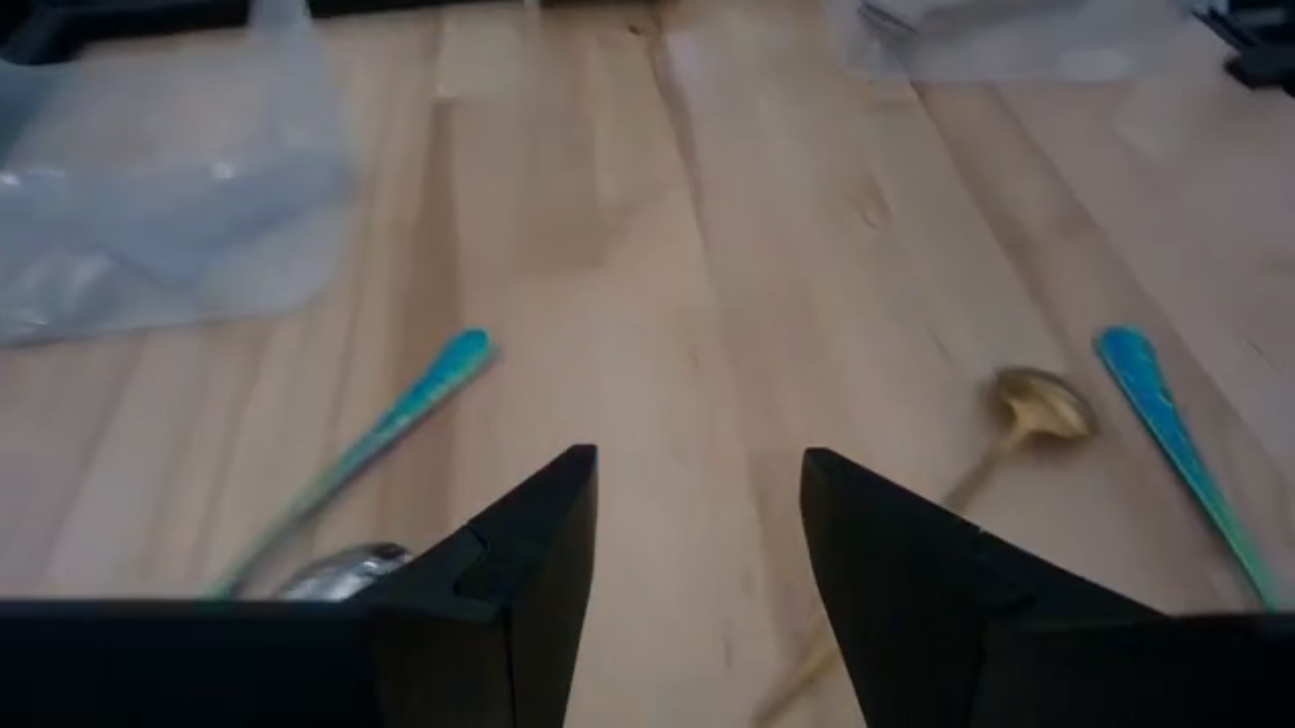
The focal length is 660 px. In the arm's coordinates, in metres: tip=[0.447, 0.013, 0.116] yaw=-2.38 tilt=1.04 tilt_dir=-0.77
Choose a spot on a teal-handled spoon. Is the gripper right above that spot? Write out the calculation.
Teal-handled spoon: at (466, 354)
Going straight down, the gripper lands at: (713, 680)
Gap right in the picture: about -0.096 m
Gap up in the picture: about 0.126 m
Picture right, in the arm's axes = (cos(yaw), sin(yaw)) = (cos(-2.38), sin(-2.38)) = (-0.724, -0.690)
Picture up, in the arm's axes = (-sin(yaw), cos(yaw)) = (0.690, -0.724)
Move = gap right * picture right + gap up * picture up = -0.096 * (-0.724, -0.690) + 0.126 * (0.690, -0.724) = (0.156, -0.025) m
Target = tip + move = (0.447, 0.013) + (0.156, -0.025) = (0.603, -0.012) m
Length of the move = sqrt(0.156^2 + (-0.025)^2) = 0.158 m
Lined up (within 0.02 m)? 0.158 >= 0.02, so no
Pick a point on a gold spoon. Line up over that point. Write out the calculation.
Gold spoon: at (1049, 411)
Going straight down, the gripper lands at: (713, 680)
Gap right in the picture: about 0.135 m
Gap up in the picture: about 0.092 m
Picture right, in the arm's axes = (cos(yaw), sin(yaw)) = (cos(-2.38), sin(-2.38)) = (-0.724, -0.690)
Picture up, in the arm's axes = (-sin(yaw), cos(yaw)) = (0.690, -0.724)
Move = gap right * picture right + gap up * picture up = 0.135 * (-0.724, -0.690) + 0.092 * (0.690, -0.724) = (-0.034, -0.160) m
Target = tip + move = (0.447, 0.013) + (-0.034, -0.160) = (0.413, -0.147) m
Length of the move = sqrt((-0.034)^2 + (-0.160)^2) = 0.164 m
Lined up before the move (within 0.02 m)? 0.164 >= 0.02, so no
